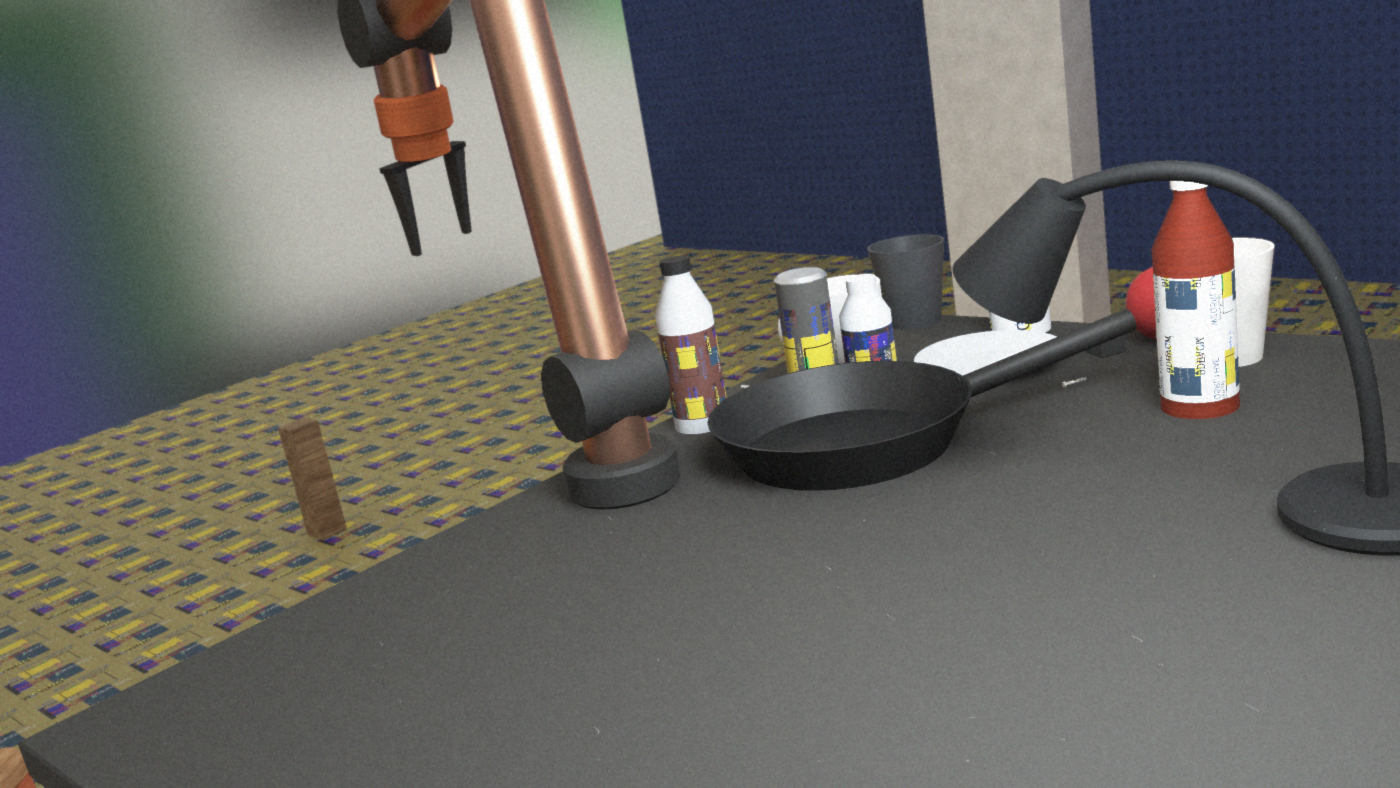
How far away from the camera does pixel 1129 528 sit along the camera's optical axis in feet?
3.023

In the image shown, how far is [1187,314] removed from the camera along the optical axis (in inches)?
42.15

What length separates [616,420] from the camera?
3.647 ft

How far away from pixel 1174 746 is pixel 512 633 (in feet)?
1.512

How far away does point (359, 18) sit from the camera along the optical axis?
48.11 inches

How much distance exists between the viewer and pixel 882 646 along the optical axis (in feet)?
2.691

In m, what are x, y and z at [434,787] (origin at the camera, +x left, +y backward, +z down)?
(0.156, -0.750, 0.232)

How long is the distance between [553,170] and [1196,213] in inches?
21.09

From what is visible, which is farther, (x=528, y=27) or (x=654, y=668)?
(x=528, y=27)

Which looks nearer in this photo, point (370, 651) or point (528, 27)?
point (370, 651)

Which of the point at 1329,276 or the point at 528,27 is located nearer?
the point at 1329,276

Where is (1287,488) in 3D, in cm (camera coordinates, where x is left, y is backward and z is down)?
(-41.5, -90.0, 6.7)

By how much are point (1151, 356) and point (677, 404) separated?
476 millimetres

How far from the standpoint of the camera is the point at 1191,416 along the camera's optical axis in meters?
1.098

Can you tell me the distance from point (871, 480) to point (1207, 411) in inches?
11.70

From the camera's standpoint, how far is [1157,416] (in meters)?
1.117

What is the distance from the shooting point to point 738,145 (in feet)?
20.395
